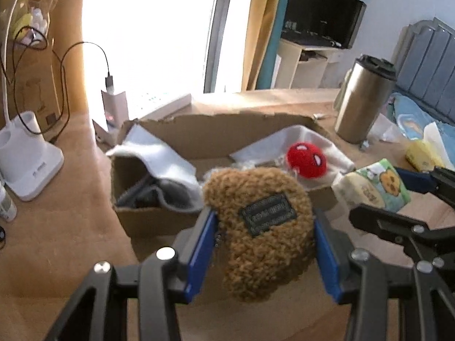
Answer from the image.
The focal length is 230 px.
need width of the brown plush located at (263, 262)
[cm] 4.3 centimetres
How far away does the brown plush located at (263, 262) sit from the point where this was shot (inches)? 3.4 inches
